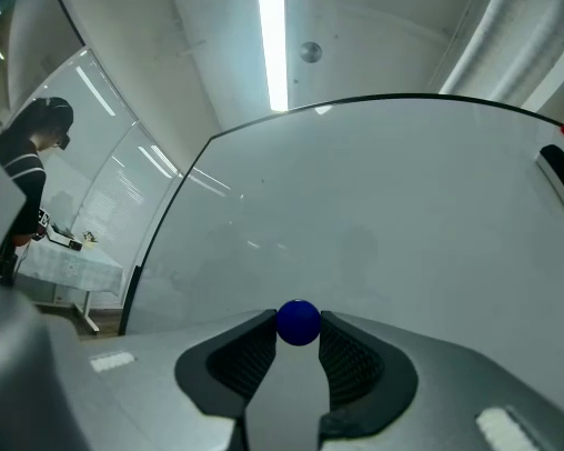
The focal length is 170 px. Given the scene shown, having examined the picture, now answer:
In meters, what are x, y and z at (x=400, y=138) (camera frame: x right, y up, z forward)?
(0.201, 0.153, 0.230)

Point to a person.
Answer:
[27,174]

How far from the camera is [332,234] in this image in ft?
0.725

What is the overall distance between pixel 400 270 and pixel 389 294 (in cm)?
3.1

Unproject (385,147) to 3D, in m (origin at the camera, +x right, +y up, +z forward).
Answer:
(0.172, 0.134, 0.237)

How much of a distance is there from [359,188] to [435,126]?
8.01 inches

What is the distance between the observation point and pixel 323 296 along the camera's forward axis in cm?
19.2

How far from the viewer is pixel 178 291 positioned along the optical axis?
330 millimetres

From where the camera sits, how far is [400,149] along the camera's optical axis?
22.2cm

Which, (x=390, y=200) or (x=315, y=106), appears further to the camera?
(x=315, y=106)

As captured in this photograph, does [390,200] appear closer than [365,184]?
Yes

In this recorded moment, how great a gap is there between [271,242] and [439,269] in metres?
0.230

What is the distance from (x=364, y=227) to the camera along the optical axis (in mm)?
203

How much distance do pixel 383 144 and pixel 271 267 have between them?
0.903 feet

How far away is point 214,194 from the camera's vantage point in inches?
16.31

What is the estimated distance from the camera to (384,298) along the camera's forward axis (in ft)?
0.516

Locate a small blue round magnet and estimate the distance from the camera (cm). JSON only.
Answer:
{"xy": [299, 322], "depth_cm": 10.1}

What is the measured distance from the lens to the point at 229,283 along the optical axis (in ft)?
0.889

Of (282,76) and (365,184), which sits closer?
(365,184)
